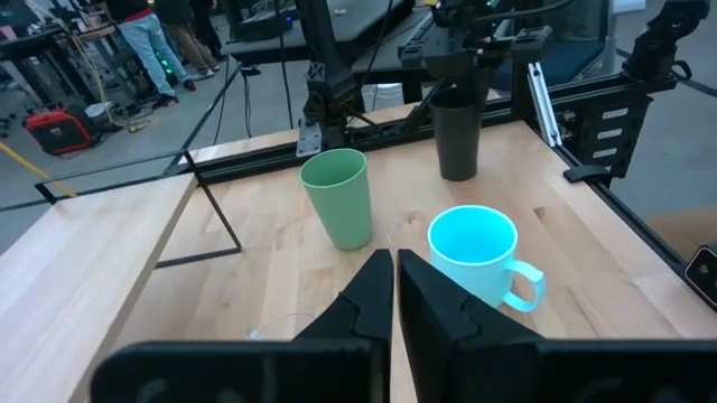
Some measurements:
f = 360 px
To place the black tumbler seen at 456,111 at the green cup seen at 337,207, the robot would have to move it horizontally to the left in the image.
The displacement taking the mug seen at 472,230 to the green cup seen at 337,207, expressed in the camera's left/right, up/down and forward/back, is 0.151 meters to the left, 0.024 meters up and 0.047 meters forward.
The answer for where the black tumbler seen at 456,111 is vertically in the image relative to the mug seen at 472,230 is up.
